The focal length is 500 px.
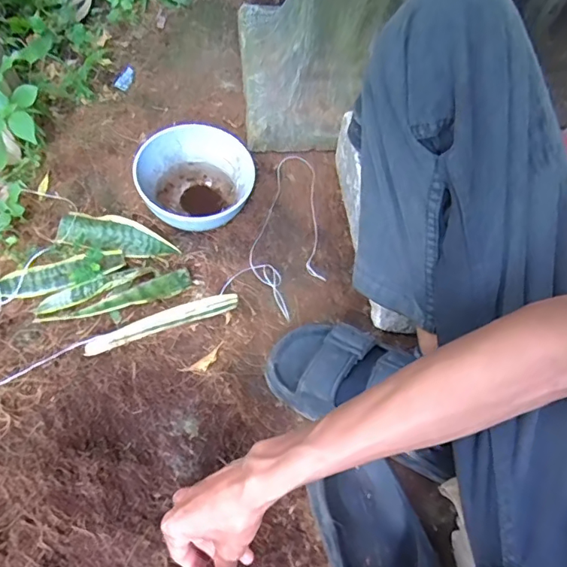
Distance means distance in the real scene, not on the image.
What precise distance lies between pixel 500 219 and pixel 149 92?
63.8 cm

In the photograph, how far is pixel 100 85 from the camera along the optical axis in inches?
31.39

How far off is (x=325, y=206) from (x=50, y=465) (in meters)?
0.473

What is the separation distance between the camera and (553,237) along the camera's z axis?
1.178 ft

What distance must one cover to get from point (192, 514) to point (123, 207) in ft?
1.433

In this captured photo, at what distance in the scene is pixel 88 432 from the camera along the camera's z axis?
52.6 cm

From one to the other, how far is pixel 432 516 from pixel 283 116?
1.829 feet

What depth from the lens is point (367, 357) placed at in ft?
1.859

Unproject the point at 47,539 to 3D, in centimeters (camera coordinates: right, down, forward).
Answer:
(-21.2, 23.0, 44.5)

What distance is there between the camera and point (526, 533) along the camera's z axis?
1.120 feet

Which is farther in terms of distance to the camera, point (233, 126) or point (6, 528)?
point (233, 126)

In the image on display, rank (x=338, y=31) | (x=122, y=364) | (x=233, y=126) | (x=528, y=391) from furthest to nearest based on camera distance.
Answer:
1. (x=233, y=126)
2. (x=338, y=31)
3. (x=122, y=364)
4. (x=528, y=391)

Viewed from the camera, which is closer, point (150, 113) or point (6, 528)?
point (6, 528)

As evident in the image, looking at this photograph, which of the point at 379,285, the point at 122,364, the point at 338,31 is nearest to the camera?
the point at 379,285

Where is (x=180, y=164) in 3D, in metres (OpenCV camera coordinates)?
(-0.145, -0.168, 0.696)

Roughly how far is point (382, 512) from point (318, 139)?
507 millimetres

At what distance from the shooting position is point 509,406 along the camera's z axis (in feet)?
1.018

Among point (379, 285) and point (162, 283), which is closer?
point (379, 285)

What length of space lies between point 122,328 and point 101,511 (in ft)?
0.673

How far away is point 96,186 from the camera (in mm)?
692

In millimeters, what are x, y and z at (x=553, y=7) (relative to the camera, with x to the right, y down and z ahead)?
(394, -403, 721)

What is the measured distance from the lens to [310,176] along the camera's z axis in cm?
74.0

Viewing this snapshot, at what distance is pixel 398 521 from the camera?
512 mm
